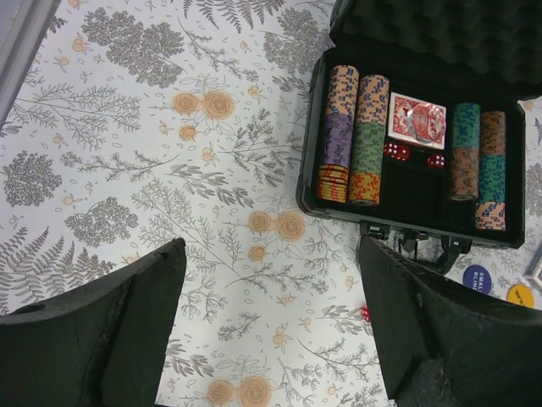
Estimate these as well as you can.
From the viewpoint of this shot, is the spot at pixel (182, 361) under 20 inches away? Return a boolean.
True
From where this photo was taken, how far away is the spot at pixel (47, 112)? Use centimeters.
Approx. 37.9 centimeters.
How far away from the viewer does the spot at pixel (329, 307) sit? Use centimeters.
Approx. 42.4 centimeters.
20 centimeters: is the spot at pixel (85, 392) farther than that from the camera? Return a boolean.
False
